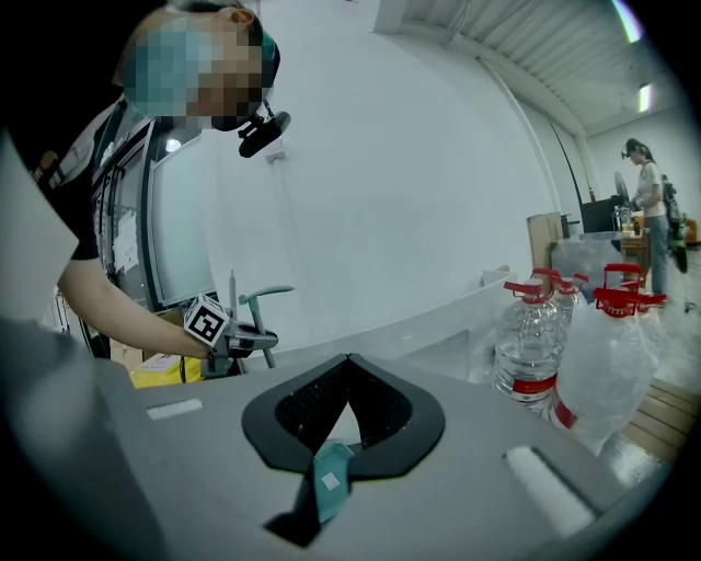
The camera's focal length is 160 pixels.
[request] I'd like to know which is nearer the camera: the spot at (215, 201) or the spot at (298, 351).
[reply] The spot at (298, 351)
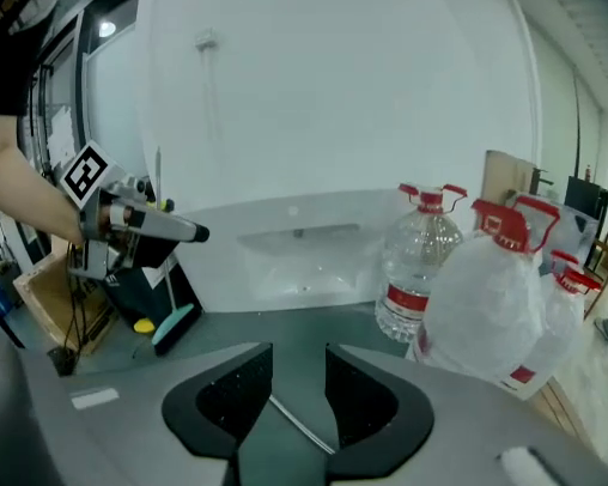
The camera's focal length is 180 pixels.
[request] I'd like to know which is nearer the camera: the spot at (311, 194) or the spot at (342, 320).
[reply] The spot at (311, 194)
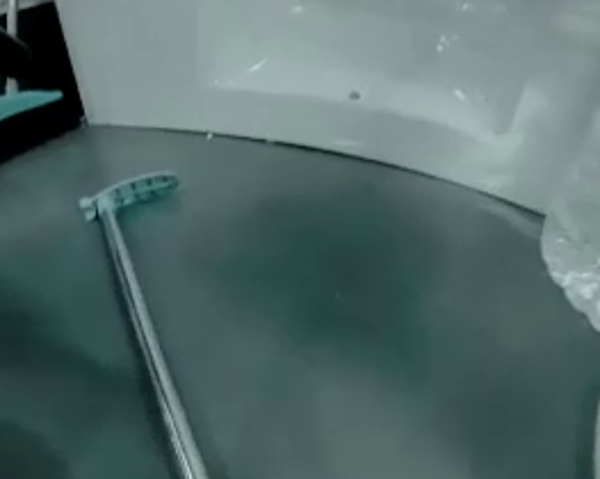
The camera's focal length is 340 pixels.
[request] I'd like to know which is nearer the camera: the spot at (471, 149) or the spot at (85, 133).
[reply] The spot at (471, 149)
